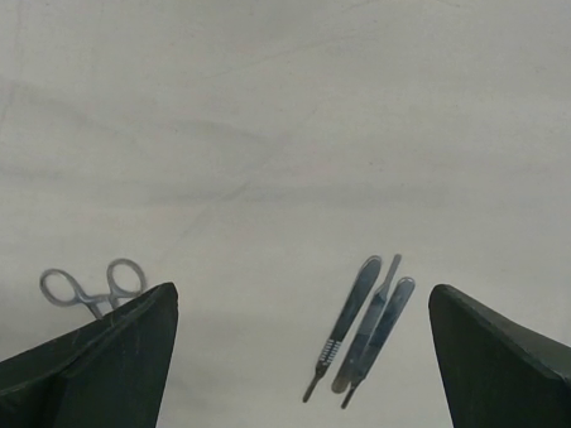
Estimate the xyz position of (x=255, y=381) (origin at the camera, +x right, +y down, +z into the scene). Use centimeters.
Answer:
(-2.2, 12.4, 36.2)

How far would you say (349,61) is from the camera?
255mm

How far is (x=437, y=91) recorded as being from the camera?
25.9 centimetres

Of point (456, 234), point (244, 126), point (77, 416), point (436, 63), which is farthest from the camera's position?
point (456, 234)

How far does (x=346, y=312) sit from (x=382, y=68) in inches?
6.23

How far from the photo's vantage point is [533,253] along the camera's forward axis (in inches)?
11.79

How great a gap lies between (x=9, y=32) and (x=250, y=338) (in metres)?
0.229

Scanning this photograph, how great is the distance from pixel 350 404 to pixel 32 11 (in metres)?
0.322

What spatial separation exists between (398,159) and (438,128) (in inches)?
1.08

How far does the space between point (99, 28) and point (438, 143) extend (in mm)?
186

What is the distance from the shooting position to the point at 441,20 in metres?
0.243

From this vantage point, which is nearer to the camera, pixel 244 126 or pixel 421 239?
pixel 244 126

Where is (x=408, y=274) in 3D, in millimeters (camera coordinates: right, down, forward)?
(78, 39, 312)

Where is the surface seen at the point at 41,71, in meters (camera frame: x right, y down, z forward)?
(-0.127, -0.074, 0.266)

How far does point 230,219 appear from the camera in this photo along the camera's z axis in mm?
301

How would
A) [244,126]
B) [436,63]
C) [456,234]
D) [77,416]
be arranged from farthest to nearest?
[456,234]
[244,126]
[436,63]
[77,416]

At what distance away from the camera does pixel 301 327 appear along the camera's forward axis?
33.6 cm

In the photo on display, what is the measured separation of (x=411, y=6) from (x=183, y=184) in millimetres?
154

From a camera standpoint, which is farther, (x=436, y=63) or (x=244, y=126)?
(x=244, y=126)

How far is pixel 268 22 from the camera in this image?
0.249 meters

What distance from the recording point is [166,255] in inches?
12.40

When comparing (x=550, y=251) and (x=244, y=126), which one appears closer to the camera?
(x=244, y=126)

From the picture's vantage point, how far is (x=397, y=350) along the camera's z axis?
34.2 cm
